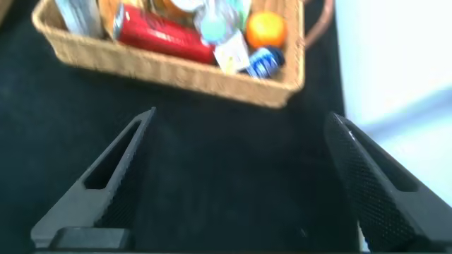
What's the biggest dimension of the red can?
5.5 inches
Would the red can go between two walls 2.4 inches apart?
Yes
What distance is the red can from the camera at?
12.0 inches
